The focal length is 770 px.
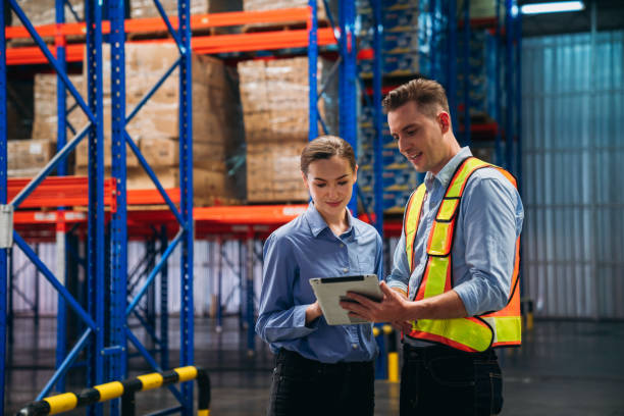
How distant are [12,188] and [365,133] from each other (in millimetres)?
5378

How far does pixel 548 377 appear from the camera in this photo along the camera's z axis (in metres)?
10.9

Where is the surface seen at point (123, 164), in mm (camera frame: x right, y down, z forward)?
(-1296, -299, 5336)

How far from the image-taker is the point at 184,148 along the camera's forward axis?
650cm

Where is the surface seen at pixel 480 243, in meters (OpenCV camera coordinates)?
(0.51, 0.11, 2.35)

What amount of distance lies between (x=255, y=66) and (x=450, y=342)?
23.7 feet

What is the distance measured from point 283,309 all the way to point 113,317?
278cm

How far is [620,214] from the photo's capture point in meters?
20.9

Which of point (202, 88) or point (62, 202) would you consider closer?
point (62, 202)

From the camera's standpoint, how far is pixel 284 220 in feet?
32.8

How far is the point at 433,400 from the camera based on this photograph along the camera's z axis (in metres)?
2.54

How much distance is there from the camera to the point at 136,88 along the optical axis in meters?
9.06

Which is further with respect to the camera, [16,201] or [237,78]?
[237,78]

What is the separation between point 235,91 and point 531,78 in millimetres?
14221

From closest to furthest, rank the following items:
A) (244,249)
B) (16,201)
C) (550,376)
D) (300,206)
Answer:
(16,201) → (300,206) → (550,376) → (244,249)

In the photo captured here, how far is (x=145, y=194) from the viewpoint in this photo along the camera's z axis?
8.86 m

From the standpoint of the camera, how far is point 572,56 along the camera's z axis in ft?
71.3

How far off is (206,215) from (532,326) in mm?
12145

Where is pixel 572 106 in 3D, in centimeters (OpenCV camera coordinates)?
(728, -284, 2164)

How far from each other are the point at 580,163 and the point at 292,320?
66.2 ft

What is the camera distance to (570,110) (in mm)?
21609

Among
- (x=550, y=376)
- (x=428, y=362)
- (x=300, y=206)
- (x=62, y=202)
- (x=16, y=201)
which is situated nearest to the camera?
(x=428, y=362)

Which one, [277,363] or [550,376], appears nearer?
[277,363]
